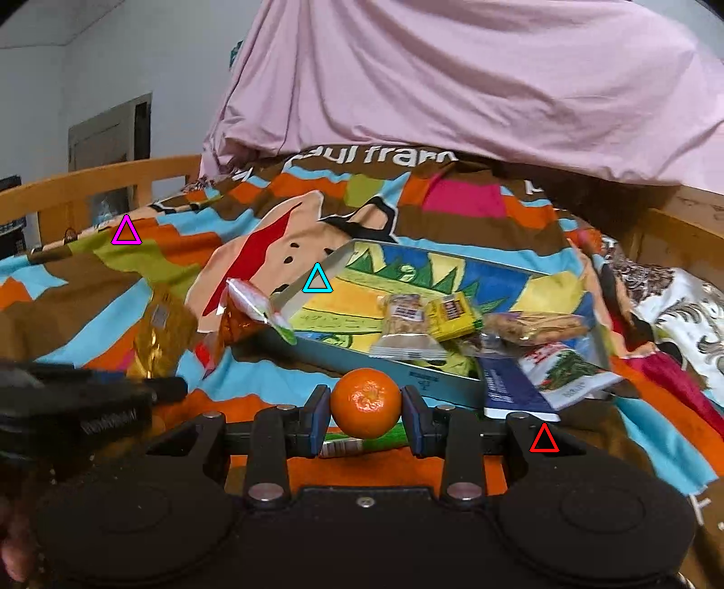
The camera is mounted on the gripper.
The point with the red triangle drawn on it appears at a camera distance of 3.1 inches.
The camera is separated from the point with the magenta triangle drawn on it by 17.1 inches.
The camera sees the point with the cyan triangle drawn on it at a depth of 17.6 inches.
